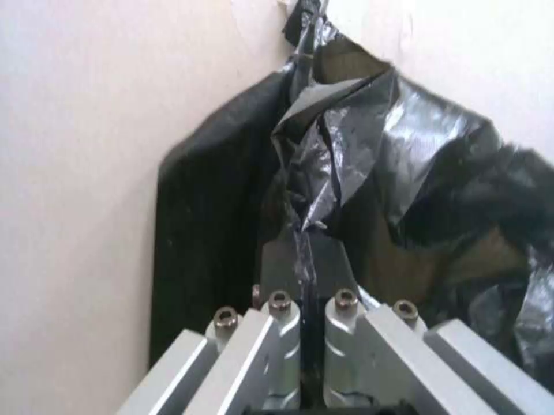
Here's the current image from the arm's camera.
<question>Does point x=49, y=83 sit beyond the 10 centimeters mark from the camera? Write 1 for yes and 0 for no.</question>
<answer>1</answer>
<question>Point x=143, y=63 and point x=48, y=134: distance?</question>
<answer>8.6 centimeters</answer>
<question>What is the depth value of point x=176, y=38?</question>
<answer>25.4 centimeters</answer>
<question>Under 9.3 centimeters from the camera, point x=304, y=205? Write 1 for yes and 0 for no.</question>
<answer>0</answer>
<question>How far away does point x=48, y=134 sit from the point where this was shot?</question>
<answer>22.2 centimeters</answer>
<question>How far is point x=169, y=130 from me, looking through this camera?</question>
<answer>26.3 centimeters</answer>
